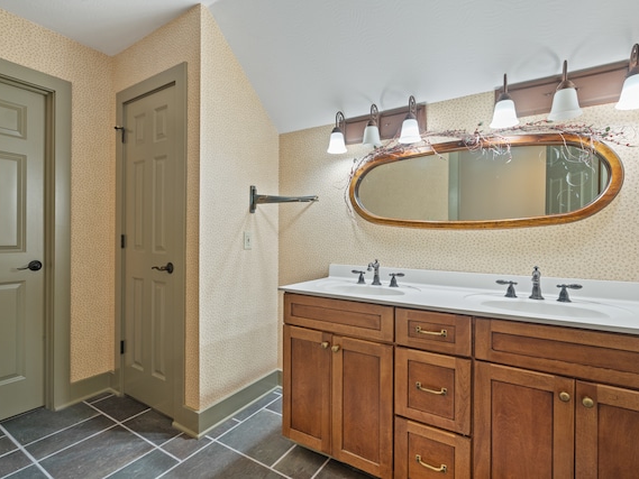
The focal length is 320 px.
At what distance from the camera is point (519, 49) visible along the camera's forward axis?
158 centimetres

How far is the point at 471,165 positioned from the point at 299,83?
118cm

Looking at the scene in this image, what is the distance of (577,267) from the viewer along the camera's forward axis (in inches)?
63.0

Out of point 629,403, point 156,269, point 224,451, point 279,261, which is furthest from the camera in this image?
point 279,261

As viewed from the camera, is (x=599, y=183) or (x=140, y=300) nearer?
(x=599, y=183)

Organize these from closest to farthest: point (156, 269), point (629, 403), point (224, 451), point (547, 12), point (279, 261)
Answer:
point (629, 403), point (547, 12), point (224, 451), point (156, 269), point (279, 261)

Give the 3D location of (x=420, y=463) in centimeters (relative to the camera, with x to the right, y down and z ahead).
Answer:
(43, 95, 138)

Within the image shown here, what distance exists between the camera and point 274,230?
248 cm

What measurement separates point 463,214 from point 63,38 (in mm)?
2794

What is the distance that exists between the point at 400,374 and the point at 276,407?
1150mm

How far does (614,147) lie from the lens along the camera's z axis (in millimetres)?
1538

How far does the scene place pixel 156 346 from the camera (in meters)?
2.11

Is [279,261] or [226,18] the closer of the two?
[226,18]

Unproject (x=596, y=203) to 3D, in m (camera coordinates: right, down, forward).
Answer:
(1.30, -0.17, 1.55)

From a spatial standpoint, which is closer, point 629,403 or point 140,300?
point 629,403

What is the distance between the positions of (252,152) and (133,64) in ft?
3.35

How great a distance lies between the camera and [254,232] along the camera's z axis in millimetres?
2278

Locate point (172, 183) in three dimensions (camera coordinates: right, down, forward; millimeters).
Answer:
(-923, -352, 2017)

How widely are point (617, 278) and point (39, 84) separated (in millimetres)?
3366

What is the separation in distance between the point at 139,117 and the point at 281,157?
3.33ft

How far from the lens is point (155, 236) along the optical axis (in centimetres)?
212

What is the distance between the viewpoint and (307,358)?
5.57ft

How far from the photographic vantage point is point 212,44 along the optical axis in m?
1.93
